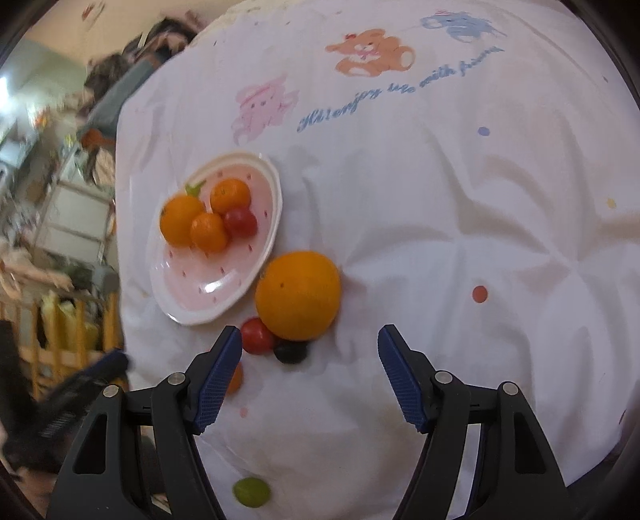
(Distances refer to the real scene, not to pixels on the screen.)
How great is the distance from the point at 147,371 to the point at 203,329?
119mm

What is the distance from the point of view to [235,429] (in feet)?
0.56

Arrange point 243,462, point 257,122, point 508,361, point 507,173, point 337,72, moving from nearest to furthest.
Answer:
1. point 508,361
2. point 507,173
3. point 243,462
4. point 337,72
5. point 257,122

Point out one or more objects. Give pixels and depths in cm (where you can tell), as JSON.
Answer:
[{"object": "red tomato", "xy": [256, 335], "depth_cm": 17.9}, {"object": "white cloth", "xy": [419, 248], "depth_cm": 15.6}, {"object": "green fruit", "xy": [251, 492]}, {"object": "dark fruit", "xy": [290, 352], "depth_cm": 17.3}]

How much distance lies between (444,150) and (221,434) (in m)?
0.31

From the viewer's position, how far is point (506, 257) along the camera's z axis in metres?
0.12

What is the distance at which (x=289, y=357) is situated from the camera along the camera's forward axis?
0.17 m

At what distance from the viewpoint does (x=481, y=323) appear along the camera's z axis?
0.12 m

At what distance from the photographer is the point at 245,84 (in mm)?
320

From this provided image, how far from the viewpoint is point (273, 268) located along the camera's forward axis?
0.16 meters

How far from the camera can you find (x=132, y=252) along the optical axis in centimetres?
29.9

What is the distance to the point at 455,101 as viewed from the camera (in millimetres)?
157

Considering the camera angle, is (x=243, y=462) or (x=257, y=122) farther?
(x=257, y=122)

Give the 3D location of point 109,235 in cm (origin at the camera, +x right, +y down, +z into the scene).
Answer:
(-196.8, -30.0, 182.1)

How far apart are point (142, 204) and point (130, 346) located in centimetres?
22.9

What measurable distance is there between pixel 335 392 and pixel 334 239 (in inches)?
4.40

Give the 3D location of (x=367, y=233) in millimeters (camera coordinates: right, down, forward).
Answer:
(42, -24, 175)

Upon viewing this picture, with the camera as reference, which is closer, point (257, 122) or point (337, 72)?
point (337, 72)
